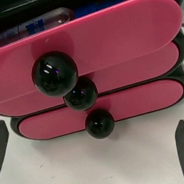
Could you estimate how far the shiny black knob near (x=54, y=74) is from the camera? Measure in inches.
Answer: That's 7.2 in.
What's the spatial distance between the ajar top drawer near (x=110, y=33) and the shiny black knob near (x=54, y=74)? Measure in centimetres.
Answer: It comes to 4.4 cm.
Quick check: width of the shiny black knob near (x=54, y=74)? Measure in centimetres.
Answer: Roughly 2.9 cm.
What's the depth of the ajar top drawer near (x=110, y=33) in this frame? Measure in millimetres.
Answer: Close to 185 mm.
